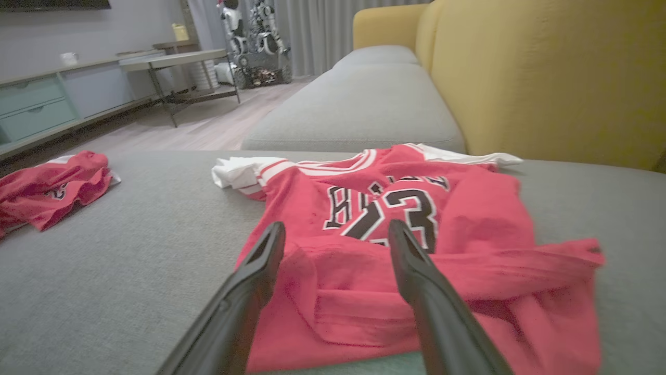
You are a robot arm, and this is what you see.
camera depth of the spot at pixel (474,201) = 21.3 centimeters
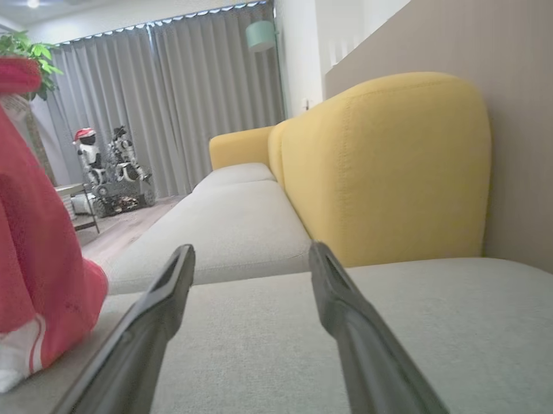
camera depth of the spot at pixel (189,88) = 355.9 centimeters
